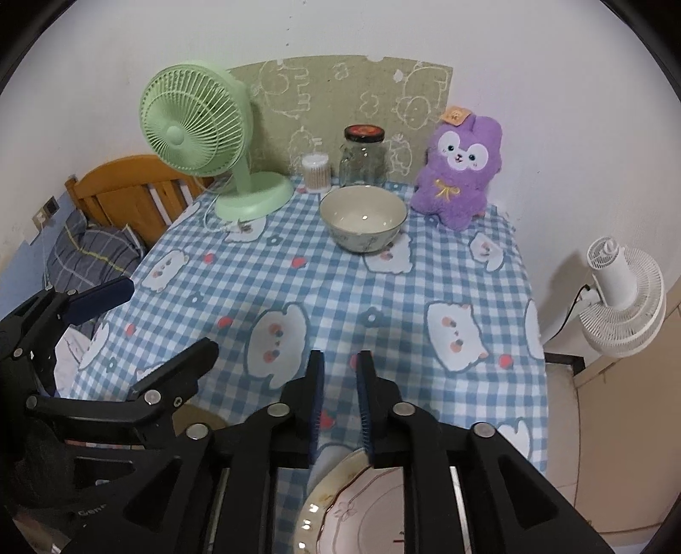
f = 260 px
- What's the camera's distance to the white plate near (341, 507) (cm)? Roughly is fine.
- The white plate near (341, 507) lies at roughly 16 centimeters from the camera.
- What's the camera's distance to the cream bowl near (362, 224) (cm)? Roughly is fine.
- The cream bowl near (362, 224) lies at roughly 40 centimeters from the camera.
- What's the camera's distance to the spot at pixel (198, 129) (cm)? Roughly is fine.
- The spot at pixel (198, 129) lies at roughly 28 centimeters from the camera.
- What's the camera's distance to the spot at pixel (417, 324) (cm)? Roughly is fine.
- The spot at pixel (417, 324) lies at roughly 32 centimeters from the camera.
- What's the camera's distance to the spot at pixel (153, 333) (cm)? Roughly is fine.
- The spot at pixel (153, 333) lies at roughly 32 centimeters from the camera.
